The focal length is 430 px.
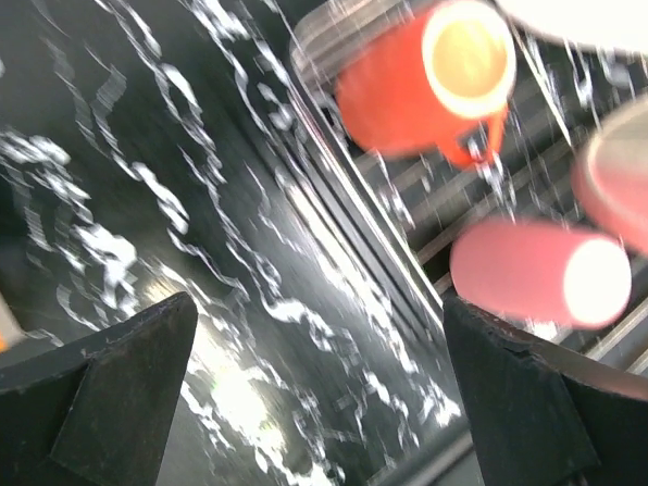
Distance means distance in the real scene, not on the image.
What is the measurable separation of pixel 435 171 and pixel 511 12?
0.419 ft

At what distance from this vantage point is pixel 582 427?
70 mm

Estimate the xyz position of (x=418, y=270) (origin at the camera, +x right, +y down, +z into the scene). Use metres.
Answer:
(0.082, 0.024, 0.368)

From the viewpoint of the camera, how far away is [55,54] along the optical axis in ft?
0.94

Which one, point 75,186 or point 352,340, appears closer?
point 75,186

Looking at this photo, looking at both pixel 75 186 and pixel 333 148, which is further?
pixel 333 148

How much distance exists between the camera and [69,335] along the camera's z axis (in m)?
0.30

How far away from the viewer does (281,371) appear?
343 mm

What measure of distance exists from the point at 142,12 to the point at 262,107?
0.10m

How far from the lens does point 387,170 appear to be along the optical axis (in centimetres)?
35.4

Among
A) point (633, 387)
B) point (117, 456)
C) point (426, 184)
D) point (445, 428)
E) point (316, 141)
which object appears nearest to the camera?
point (633, 387)

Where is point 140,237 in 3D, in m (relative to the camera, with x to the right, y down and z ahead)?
(-0.134, -0.004, 0.309)

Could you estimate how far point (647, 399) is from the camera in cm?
6.0

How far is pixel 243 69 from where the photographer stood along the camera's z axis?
0.32 meters

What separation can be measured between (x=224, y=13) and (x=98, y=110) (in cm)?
11.5

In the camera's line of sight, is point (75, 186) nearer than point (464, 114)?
No

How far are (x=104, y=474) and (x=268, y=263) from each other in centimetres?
25.0

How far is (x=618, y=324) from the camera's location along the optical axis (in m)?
0.43

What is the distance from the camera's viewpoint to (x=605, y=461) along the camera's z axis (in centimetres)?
6.5

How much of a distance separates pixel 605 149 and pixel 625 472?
0.35 meters

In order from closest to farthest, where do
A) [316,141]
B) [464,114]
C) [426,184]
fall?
[464,114] < [316,141] < [426,184]

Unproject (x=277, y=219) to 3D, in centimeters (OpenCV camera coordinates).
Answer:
(-3.6, -1.9, 33.4)

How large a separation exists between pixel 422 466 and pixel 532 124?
13.06 inches
